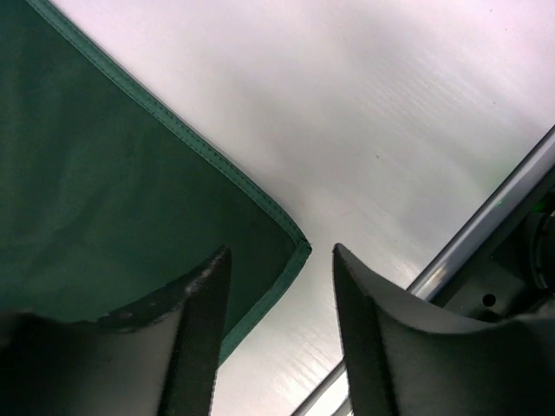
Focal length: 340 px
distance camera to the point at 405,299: 3.5 inches.
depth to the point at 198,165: 6.7 inches.
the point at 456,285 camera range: 6.5 inches.
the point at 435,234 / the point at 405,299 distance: 3.6 inches.
